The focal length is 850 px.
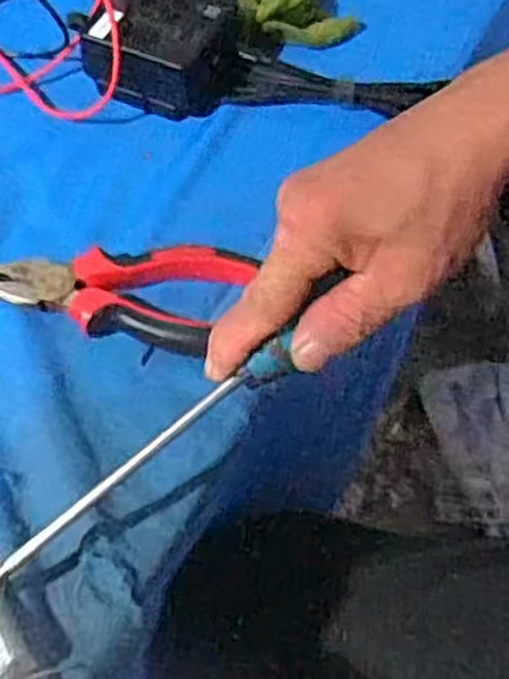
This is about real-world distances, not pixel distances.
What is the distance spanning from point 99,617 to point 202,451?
0.266 feet

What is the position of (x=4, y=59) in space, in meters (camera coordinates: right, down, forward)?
(-0.165, -0.184, 0.532)

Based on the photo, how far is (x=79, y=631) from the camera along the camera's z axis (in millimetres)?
375

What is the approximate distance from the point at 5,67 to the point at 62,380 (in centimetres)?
22.9

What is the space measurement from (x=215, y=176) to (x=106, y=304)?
0.384 feet

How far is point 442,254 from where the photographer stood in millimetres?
323

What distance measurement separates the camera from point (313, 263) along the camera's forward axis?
12.83 inches

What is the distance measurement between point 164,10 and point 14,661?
355 mm

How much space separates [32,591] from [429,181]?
0.766 feet

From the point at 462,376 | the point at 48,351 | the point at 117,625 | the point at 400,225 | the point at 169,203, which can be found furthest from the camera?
the point at 462,376

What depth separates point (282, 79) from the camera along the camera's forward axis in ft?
1.66

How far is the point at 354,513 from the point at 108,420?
68.1cm

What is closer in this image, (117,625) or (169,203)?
(117,625)

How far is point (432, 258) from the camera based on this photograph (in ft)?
1.06

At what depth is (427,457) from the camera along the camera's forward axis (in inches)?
41.34

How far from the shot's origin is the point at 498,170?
1.041 feet

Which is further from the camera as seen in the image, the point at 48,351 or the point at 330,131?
the point at 330,131

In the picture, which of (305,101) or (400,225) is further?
(305,101)

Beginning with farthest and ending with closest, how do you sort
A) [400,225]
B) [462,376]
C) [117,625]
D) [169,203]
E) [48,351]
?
[462,376]
[169,203]
[48,351]
[117,625]
[400,225]

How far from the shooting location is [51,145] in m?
0.49

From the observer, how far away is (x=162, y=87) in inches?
19.46

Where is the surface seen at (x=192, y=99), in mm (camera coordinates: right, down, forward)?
(-38, -147, 498)

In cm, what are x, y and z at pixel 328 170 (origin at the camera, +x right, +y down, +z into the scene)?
(2.9, -6.7, 32.7)
